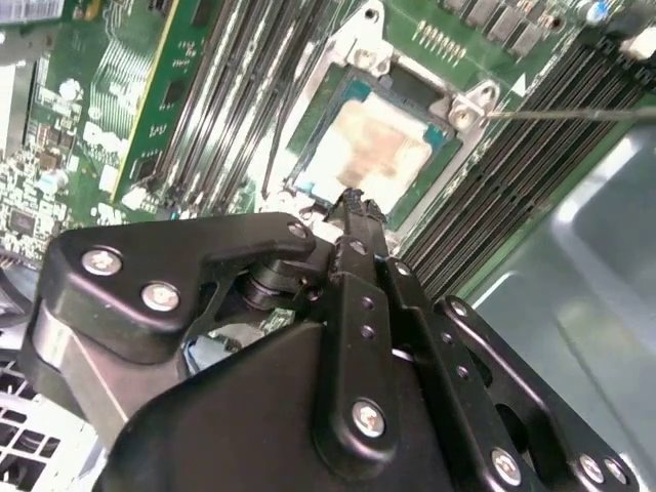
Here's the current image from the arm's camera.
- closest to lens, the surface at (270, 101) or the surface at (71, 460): the surface at (270, 101)
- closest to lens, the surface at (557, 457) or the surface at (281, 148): the surface at (557, 457)
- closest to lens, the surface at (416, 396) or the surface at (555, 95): the surface at (416, 396)
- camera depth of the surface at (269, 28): 15.0 cm
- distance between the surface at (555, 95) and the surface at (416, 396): 14.2 cm
